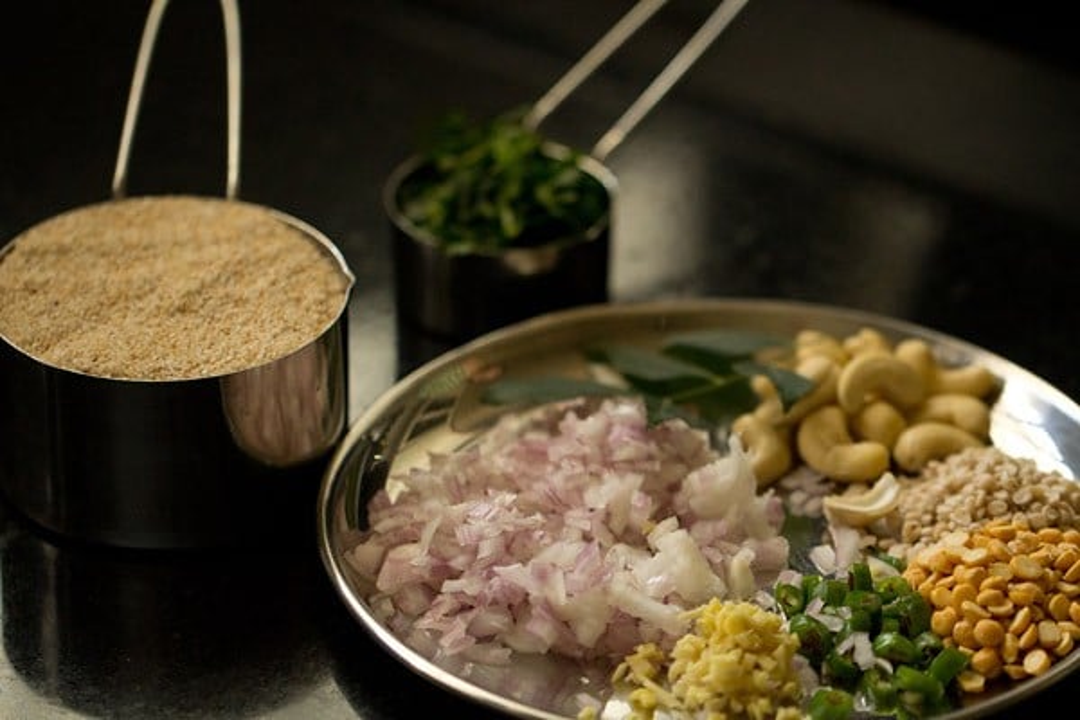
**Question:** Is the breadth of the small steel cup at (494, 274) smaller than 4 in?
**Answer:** yep

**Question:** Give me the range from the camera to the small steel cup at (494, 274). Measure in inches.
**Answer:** 28.1 in

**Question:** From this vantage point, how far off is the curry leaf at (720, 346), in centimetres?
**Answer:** 69.6 cm

